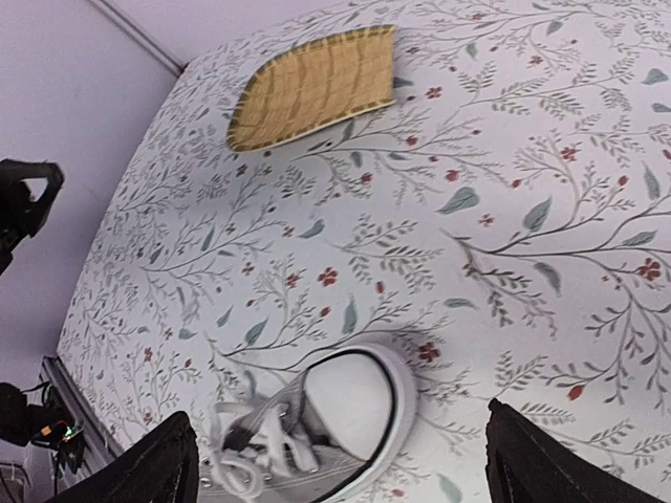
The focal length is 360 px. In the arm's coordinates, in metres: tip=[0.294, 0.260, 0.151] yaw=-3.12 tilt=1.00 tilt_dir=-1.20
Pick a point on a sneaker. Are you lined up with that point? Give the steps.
Sneaker: at (318, 442)
Spot straight below the gripper: (447, 416)
Offset right in the picture: about -0.072 m
Offset up in the picture: about -0.012 m
Picture right, in the arm's axes = (cos(yaw), sin(yaw)) = (cos(-3.12), sin(-3.12)) = (-1.000, -0.022)
Picture up, in the arm's axes = (-sin(yaw), cos(yaw)) = (0.022, -1.000)
Move = offset right * picture right + offset up * picture up = -0.072 * (-1.000, -0.022) + (-0.012) * (0.022, -1.000) = (0.072, 0.014) m
Target = tip + move = (0.294, 0.260) + (0.072, 0.014) = (0.366, 0.274) m
Distance to move = sqrt(0.072^2 + 0.014^2) = 0.073 m
Lined up (within 0.02 m)? 0.073 >= 0.02, so no
